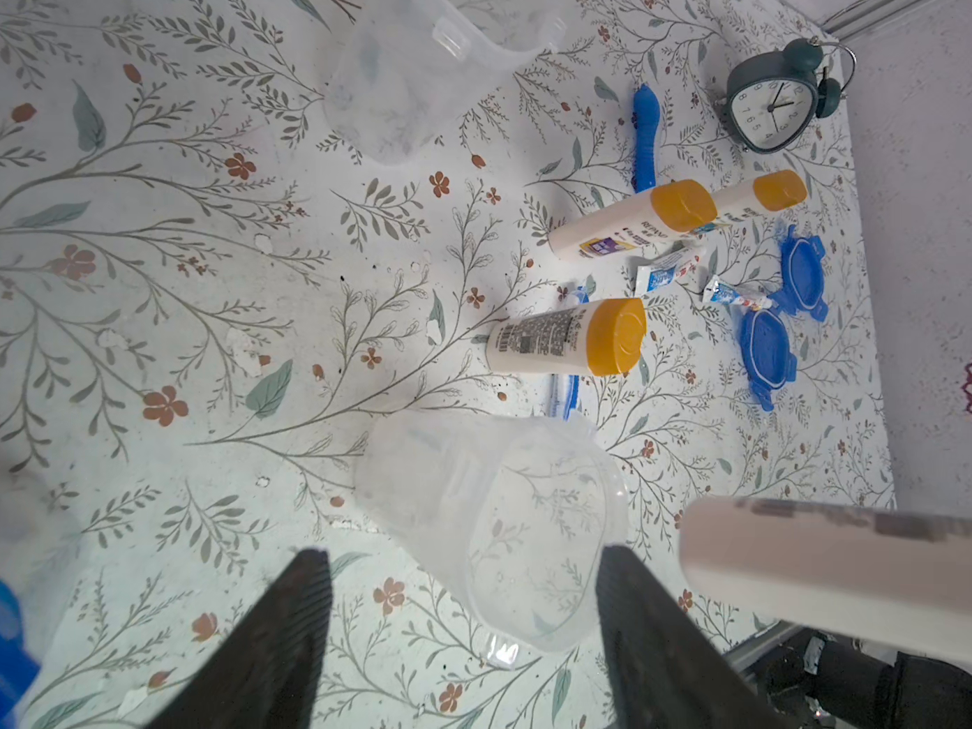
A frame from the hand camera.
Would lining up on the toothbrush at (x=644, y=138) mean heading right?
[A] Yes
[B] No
A
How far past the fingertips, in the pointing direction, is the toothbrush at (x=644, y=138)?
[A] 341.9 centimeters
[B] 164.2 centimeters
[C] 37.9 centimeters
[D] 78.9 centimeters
C
